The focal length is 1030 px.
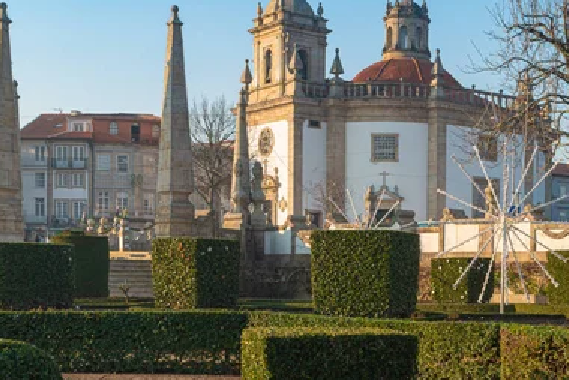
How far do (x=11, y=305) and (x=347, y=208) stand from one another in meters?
38.1

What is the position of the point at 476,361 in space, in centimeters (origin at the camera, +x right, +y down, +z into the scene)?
(191, 170, 1031)

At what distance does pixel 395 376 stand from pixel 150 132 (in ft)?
220

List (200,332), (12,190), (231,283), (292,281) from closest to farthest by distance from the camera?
(200,332), (231,283), (12,190), (292,281)

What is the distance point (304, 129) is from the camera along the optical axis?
53.2 meters

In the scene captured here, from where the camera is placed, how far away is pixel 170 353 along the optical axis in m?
13.1

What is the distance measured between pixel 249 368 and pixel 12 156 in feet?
40.0

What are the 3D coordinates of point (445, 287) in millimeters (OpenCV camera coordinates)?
(3376, 2054, 21821)

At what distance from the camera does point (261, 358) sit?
313 inches

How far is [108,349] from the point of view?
13.1 metres

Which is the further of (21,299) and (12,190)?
(12,190)

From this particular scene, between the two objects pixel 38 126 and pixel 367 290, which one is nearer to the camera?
pixel 367 290

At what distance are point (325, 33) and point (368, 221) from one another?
2889cm

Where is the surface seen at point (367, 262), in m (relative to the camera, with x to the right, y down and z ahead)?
(1.10, 0.96, 13.81)

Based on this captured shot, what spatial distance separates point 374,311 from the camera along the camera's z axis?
1373 centimetres

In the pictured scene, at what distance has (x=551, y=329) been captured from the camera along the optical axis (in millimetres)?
9051

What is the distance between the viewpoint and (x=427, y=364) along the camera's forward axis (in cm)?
1091

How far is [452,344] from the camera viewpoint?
10.6 metres

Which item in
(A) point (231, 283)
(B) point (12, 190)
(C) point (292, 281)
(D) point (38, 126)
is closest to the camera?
(A) point (231, 283)

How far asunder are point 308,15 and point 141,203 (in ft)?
68.6

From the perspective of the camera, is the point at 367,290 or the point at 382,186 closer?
the point at 367,290

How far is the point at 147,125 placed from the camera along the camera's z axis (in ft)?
243

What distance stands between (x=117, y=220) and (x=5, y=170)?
919 inches
